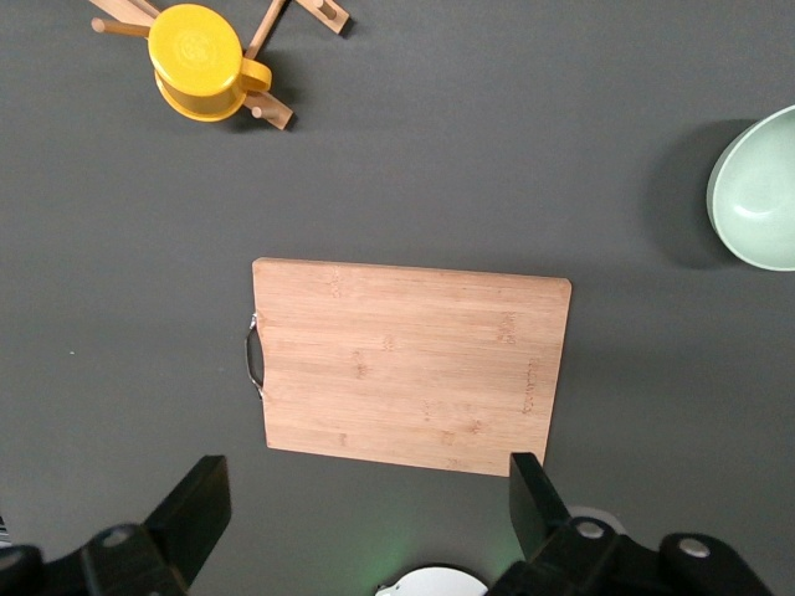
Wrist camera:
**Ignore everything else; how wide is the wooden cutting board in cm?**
32.4 cm

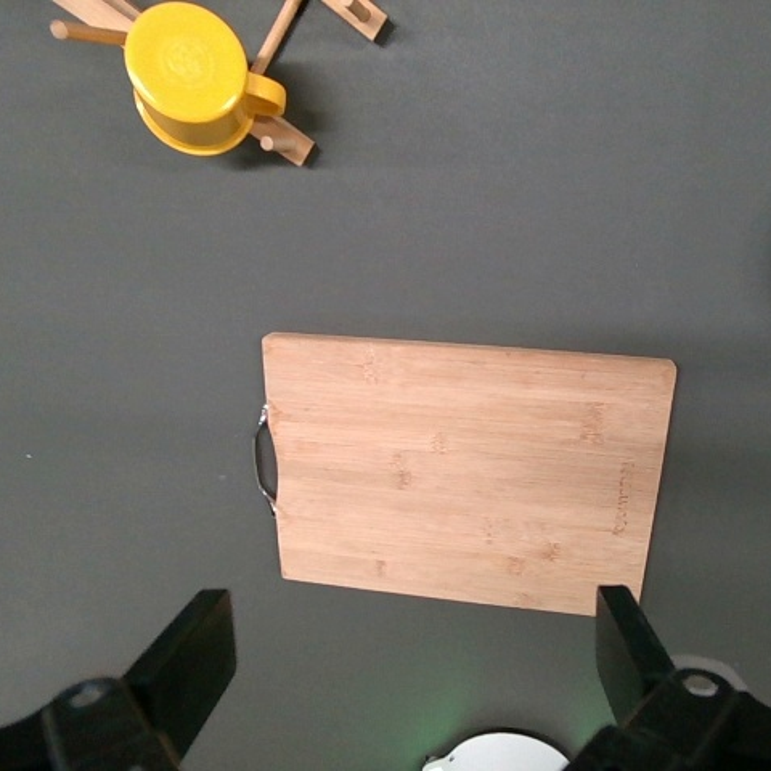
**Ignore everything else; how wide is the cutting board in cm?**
32.6 cm

